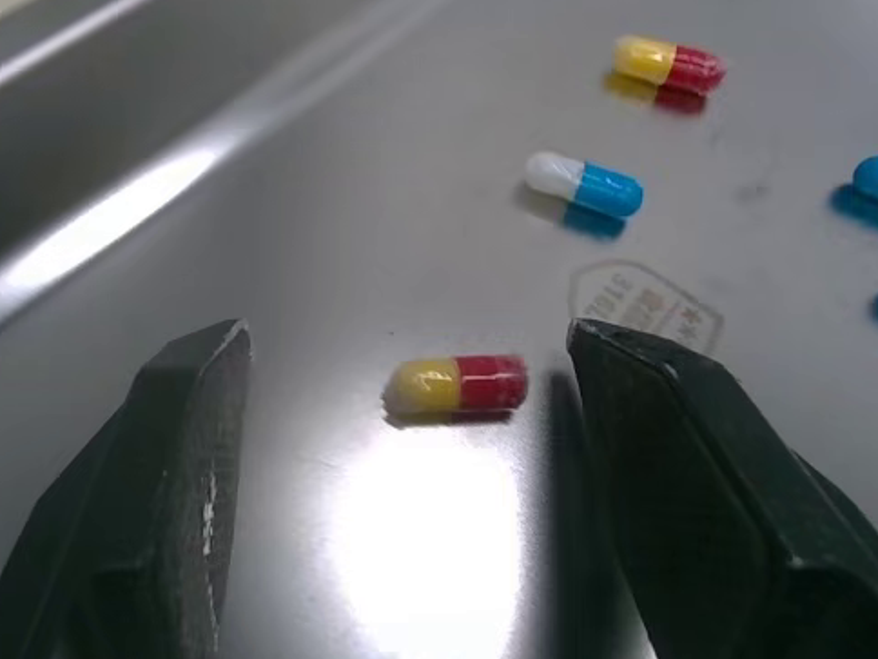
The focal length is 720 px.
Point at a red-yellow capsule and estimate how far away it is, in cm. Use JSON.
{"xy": [679, 66], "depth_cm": 13.8}
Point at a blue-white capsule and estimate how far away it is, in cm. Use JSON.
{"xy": [594, 187], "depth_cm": 12.0}
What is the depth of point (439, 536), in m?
0.09
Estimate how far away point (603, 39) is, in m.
0.15
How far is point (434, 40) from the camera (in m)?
0.15
